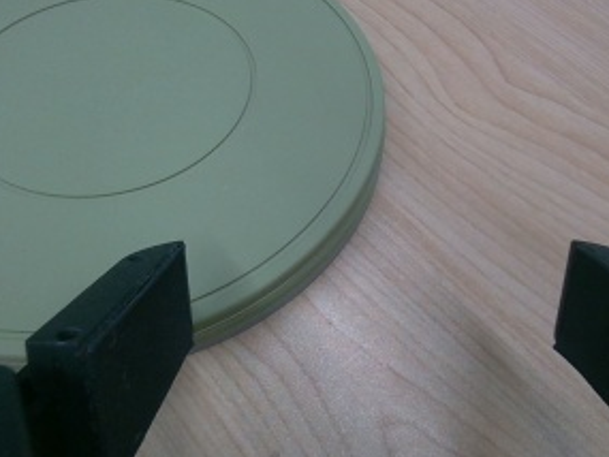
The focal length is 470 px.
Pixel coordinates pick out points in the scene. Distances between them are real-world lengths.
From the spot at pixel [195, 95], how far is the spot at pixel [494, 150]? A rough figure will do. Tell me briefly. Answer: Straight line: 96 millimeters.
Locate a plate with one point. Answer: [95, 139]
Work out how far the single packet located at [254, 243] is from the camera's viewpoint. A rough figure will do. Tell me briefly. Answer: I can't see the single packet here.
